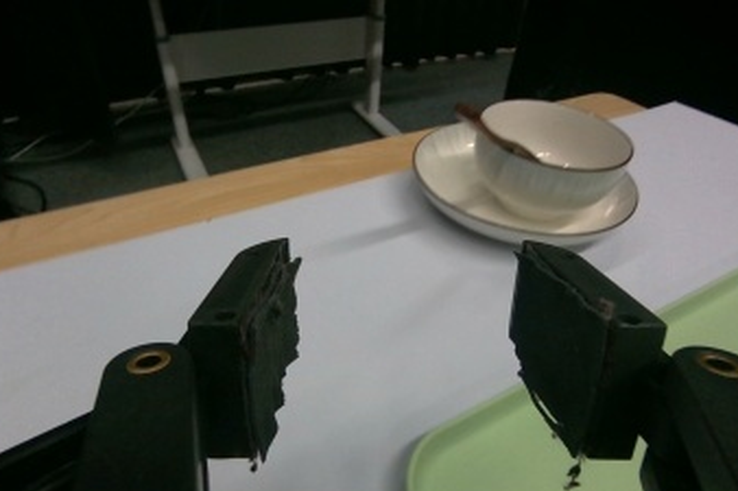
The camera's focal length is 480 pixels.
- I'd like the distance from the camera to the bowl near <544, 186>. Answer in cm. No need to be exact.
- It's 33 centimetres away.
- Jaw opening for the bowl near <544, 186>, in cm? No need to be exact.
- 10 centimetres
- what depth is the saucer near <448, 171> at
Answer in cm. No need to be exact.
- 42 centimetres or so.
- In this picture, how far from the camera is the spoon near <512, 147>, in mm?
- It's about 337 millimetres away.
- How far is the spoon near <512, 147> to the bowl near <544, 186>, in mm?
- Roughly 37 millimetres in a straight line.
